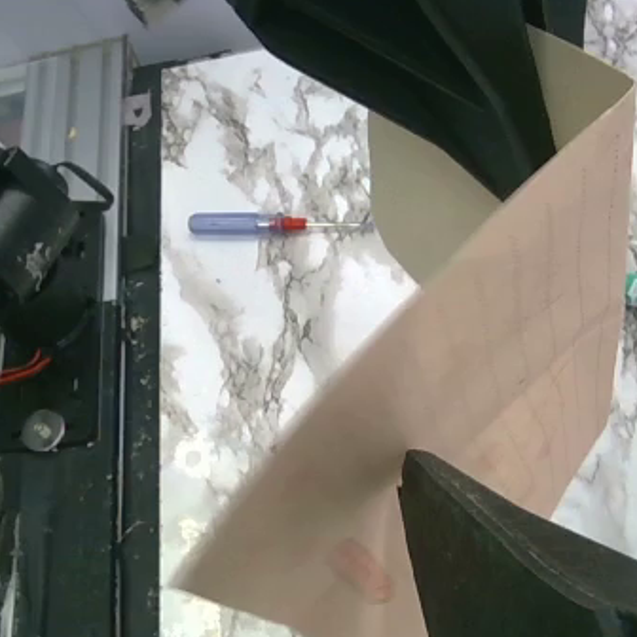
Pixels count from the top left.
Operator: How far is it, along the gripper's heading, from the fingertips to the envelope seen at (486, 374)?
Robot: Approx. 0.9 cm.
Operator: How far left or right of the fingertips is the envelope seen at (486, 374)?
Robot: Right: 5.5 cm.
